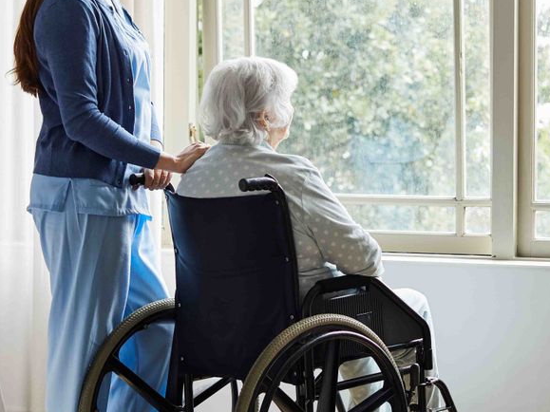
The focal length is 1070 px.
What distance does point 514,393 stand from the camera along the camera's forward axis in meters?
3.24

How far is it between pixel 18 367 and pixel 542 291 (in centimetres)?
182

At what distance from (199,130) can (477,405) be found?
1.30 metres

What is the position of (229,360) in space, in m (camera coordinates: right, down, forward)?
(-0.11, 0.37, 2.59)

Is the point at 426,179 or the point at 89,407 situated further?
the point at 426,179

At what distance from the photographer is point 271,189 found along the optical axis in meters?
2.46

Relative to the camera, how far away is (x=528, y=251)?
11.0 feet

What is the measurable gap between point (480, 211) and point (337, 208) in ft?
3.13

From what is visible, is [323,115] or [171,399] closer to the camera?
[171,399]

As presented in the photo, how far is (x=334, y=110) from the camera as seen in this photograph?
357cm

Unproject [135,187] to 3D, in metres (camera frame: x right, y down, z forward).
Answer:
(-0.36, -0.05, 2.85)

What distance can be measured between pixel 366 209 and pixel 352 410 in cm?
112

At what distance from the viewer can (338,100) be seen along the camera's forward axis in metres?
3.56

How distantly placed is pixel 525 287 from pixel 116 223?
125 centimetres

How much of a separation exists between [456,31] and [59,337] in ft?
5.06

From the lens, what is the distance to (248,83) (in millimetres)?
2669

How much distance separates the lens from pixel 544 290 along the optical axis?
319cm

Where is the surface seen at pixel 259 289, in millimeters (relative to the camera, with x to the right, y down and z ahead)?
(-34, 193, 2514)

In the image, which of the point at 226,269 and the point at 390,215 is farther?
the point at 390,215

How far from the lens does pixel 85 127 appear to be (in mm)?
2676

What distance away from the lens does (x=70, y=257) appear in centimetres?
281
